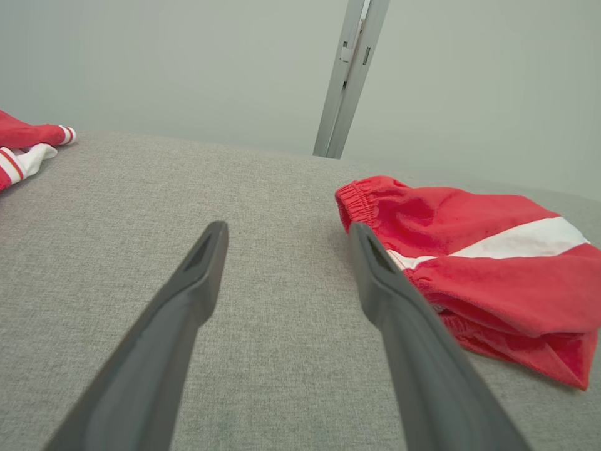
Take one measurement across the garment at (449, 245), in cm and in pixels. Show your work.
Real size: about 20.1 cm
Endpoints: (344, 186), (597, 330)
Apparent size = sqrt((597 - 344)^2 + (330 - 186)^2) = 291 px
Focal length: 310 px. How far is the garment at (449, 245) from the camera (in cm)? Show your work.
Distance from the camera = focal length * real size / apparent size = 310 * 20.1 / 291 = 21.4 cm
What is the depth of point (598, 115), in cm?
74.1
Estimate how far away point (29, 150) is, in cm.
30.9
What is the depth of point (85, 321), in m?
0.18
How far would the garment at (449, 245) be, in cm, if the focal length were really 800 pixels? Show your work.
Distance from the camera = focal length * real size / apparent size = 800 * 20.1 / 291 = 55.3 cm
